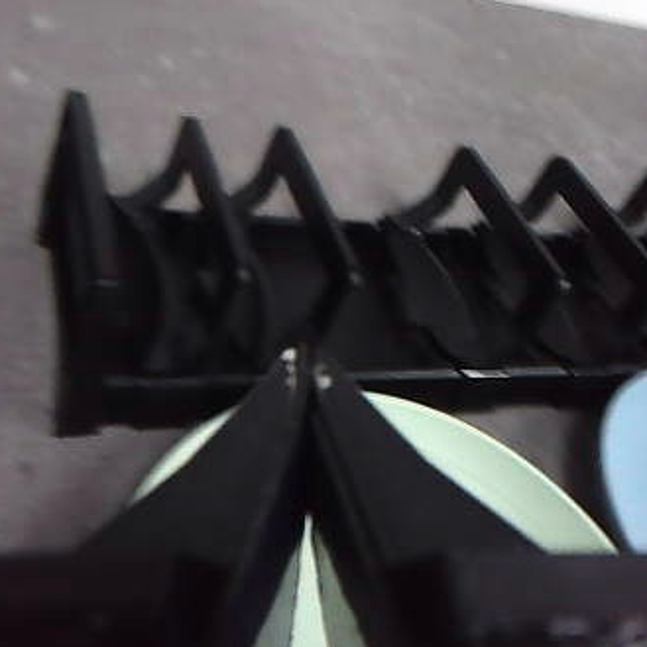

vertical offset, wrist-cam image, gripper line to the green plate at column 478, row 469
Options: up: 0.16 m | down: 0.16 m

down: 0.16 m

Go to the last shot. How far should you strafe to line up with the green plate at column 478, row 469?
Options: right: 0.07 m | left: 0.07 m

right: 0.07 m

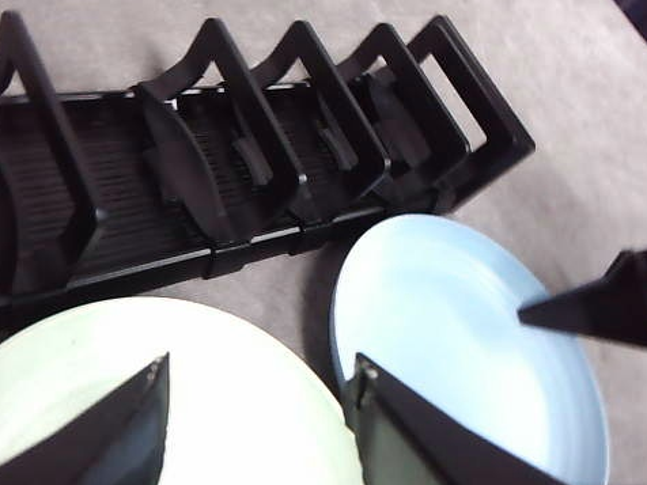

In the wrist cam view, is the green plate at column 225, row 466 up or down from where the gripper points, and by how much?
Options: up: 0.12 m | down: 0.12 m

down: 0.12 m

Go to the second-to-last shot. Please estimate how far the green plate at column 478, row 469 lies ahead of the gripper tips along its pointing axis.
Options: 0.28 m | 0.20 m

0.20 m

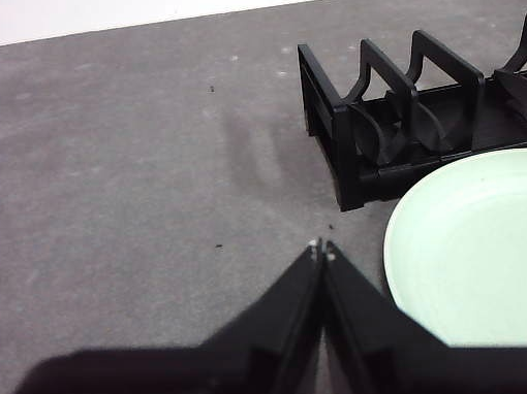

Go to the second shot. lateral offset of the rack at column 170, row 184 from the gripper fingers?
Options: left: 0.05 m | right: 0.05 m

left: 0.05 m

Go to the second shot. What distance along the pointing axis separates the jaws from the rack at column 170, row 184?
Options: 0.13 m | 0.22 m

0.22 m

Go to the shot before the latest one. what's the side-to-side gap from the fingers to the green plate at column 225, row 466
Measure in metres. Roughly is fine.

Left: 0.02 m

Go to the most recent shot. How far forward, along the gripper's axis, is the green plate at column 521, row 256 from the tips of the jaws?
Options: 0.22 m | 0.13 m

0.13 m

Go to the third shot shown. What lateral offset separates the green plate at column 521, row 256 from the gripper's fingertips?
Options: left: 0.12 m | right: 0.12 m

right: 0.12 m

